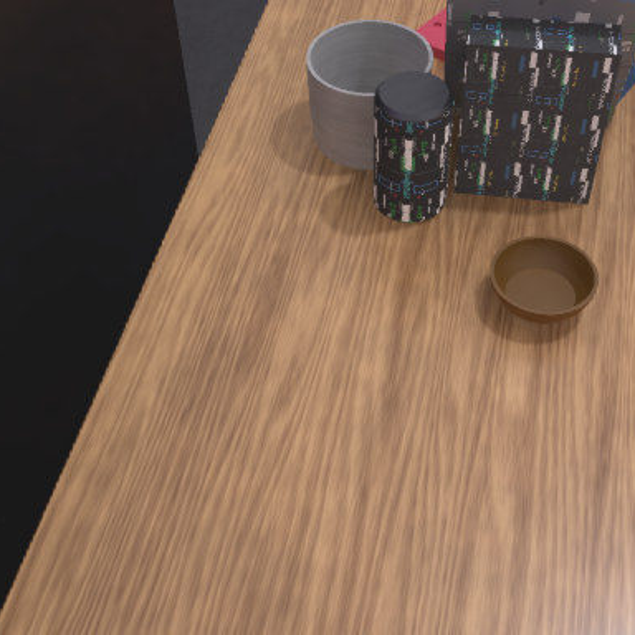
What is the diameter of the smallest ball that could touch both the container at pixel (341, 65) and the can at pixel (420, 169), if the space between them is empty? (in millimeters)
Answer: 13 millimeters
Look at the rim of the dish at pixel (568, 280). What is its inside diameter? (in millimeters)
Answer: 81 millimeters
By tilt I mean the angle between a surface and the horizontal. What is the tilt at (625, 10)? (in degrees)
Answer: 66 degrees
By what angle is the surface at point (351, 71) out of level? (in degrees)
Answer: 87 degrees
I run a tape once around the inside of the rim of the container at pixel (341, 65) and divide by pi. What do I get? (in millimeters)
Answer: 109 millimeters
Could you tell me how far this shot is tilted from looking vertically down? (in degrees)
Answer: 40 degrees
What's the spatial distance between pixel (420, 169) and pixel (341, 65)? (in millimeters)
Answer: 190 millimeters
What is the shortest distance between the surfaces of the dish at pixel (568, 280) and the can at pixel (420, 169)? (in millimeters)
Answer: 83 millimeters
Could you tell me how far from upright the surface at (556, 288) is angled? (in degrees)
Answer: 90 degrees
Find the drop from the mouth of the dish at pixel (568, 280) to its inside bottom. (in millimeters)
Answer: 25 millimeters
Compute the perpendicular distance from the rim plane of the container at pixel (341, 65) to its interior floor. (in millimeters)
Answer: 83 millimeters
